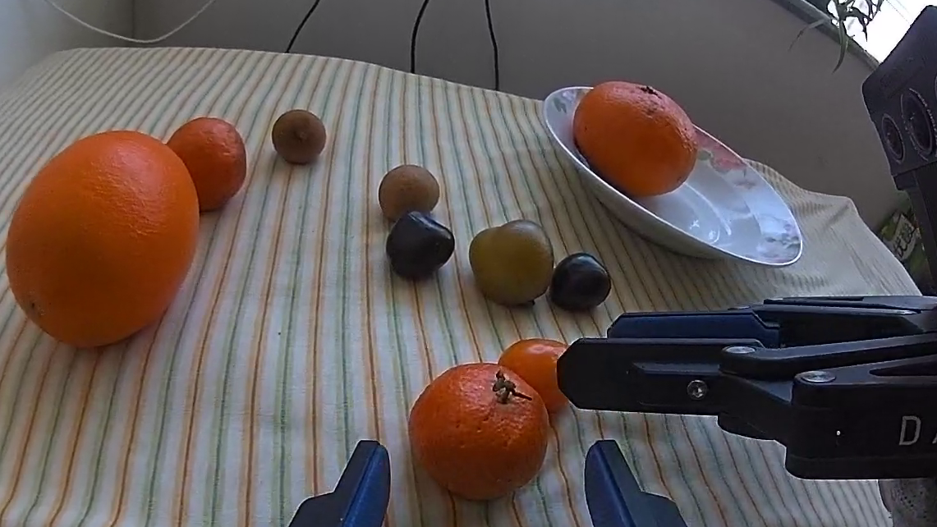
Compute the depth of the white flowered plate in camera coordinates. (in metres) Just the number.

0.282

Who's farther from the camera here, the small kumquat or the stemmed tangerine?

small kumquat

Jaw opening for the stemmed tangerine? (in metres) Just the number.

0.037

